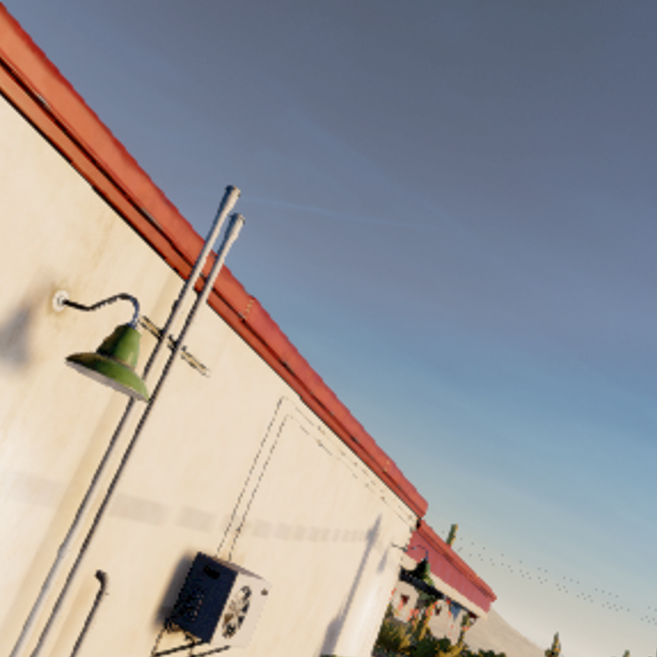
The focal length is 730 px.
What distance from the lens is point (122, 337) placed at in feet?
11.1

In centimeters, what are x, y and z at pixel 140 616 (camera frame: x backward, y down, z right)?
(-528, 208, -139)

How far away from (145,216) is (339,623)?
24.8 feet

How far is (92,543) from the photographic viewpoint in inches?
168

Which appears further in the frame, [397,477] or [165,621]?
[397,477]

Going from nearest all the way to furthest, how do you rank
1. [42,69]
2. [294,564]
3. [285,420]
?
[42,69], [285,420], [294,564]

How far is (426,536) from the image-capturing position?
13.3 m

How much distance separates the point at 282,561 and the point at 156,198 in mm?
4715

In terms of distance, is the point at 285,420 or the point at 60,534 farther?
the point at 285,420

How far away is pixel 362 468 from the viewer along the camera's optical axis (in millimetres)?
9239

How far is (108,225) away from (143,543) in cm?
239

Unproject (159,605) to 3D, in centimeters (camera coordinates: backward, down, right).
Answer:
(-549, 206, -130)

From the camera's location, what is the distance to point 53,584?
403 centimetres

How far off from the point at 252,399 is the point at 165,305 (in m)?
1.70

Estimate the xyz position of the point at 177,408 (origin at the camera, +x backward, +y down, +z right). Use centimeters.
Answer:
(-501, 55, -107)

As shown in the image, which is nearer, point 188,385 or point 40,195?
point 40,195

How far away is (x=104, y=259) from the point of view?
3.89 metres

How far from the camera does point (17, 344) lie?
3446mm

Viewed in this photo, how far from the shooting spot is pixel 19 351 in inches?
137

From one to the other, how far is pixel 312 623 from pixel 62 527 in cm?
546

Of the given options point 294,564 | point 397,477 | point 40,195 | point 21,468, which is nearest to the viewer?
point 40,195

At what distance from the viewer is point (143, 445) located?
473 centimetres

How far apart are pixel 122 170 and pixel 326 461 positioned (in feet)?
16.2
